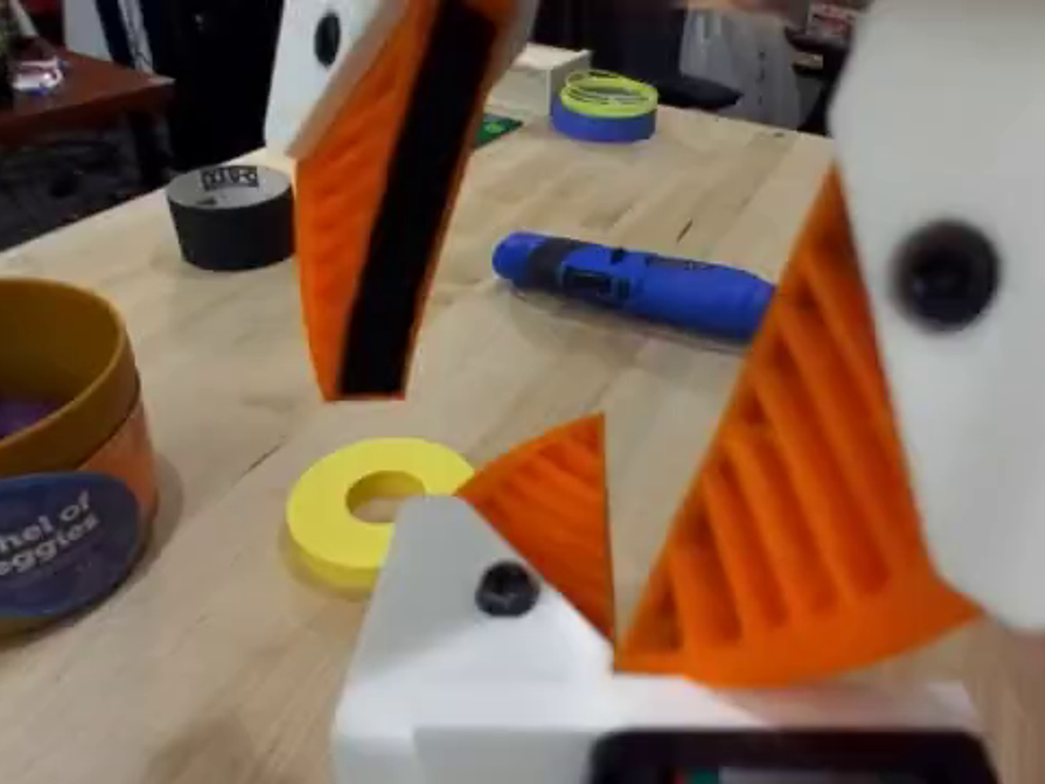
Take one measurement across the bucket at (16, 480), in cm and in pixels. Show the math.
True span: about 15.1 cm
Edges: (37, 279), (37, 626)
Span in pixels = 626 - 279 = 347 px
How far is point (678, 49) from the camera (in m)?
1.556
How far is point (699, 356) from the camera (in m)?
0.527
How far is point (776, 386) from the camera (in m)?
0.116
